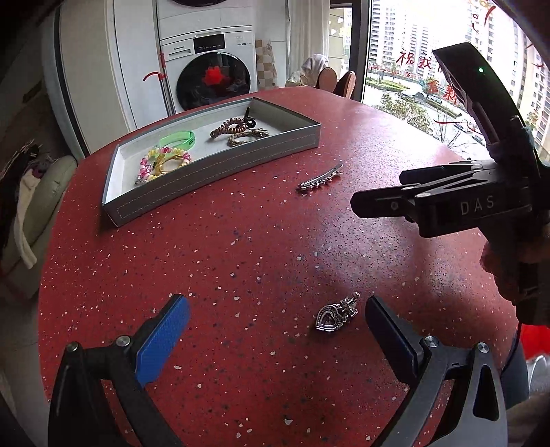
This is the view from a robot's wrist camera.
Q: Q: distance between the red speckled table at (241,248) and pixel (452,170)?
A: about 20.2 centimetres
Q: Report the depth value at the red speckled table at (241,248).
A: about 17.5 centimetres
Q: I'd like to know the distance between the silver heart-shaped pendant at (332,316) and pixel (203,311).
A: about 9.0 centimetres
Q: hey which is further back, pixel (368,358) or pixel (452,170)
A: pixel (452,170)
Q: Find the distance between the silver heart-shaped pendant at (332,316) and the camera.
A: about 13.1 centimetres
